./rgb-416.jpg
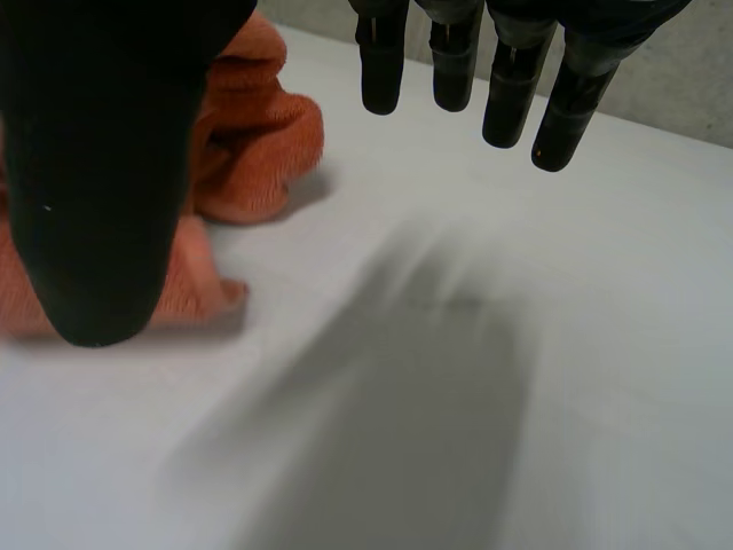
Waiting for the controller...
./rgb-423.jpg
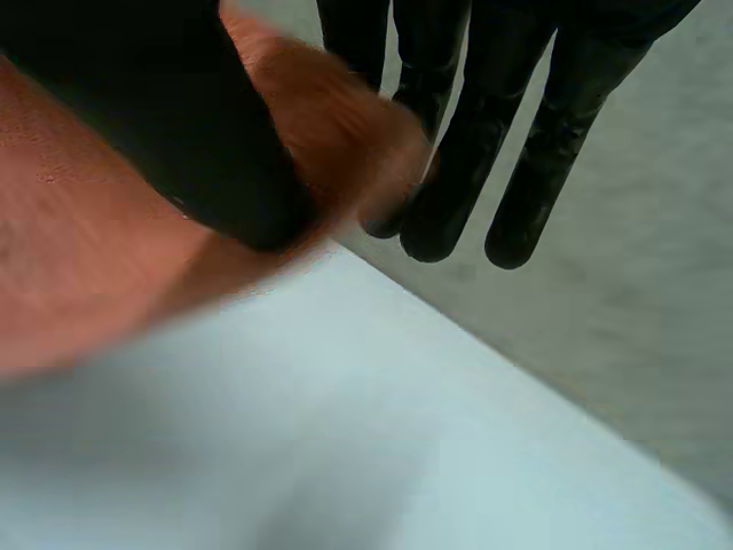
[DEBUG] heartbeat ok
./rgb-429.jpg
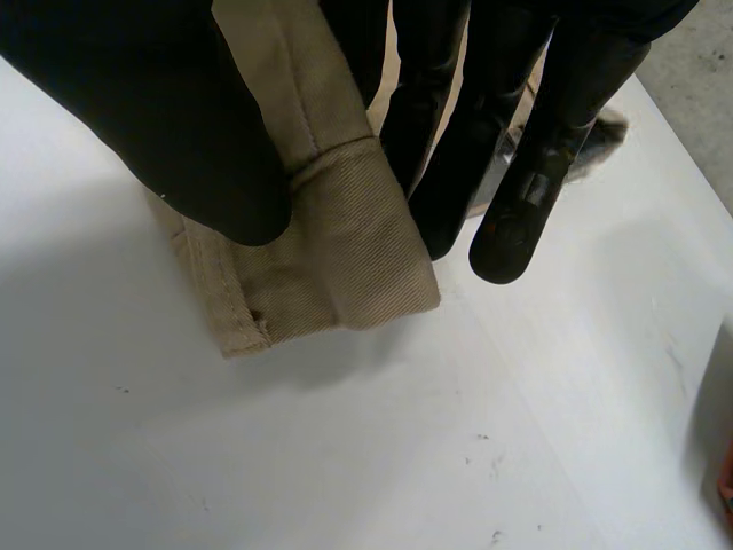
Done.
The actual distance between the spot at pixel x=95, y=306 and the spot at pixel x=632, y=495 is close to 0.241 m.
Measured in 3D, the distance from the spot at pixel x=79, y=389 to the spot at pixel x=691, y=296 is 0.414 m.
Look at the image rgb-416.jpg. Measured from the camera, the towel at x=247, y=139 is 0.256 m away.
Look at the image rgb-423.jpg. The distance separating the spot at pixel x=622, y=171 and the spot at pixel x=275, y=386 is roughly 0.473 m.
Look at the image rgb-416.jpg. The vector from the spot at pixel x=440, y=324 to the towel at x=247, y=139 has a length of 0.149 m.
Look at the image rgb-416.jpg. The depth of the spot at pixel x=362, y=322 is 0.208 m.
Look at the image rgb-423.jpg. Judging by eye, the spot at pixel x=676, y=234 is 0.530 m from the camera.
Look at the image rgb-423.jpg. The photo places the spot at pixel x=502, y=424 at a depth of 0.492 m.
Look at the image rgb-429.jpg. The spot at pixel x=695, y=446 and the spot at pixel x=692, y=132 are 0.468 m apart.
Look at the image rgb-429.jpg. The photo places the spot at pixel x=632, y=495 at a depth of 0.212 m.
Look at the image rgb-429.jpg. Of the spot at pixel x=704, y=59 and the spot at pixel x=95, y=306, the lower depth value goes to the spot at pixel x=95, y=306.
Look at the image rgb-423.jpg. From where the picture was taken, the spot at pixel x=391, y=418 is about 0.417 m away.
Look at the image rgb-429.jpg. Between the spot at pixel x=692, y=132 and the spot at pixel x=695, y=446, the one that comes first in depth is the spot at pixel x=695, y=446.
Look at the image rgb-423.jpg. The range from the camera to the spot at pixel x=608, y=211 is 0.557 m.
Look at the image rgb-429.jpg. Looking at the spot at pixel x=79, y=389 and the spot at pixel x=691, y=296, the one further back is the spot at pixel x=691, y=296.
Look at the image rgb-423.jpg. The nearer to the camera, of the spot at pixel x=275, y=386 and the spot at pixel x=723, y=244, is the spot at pixel x=275, y=386.
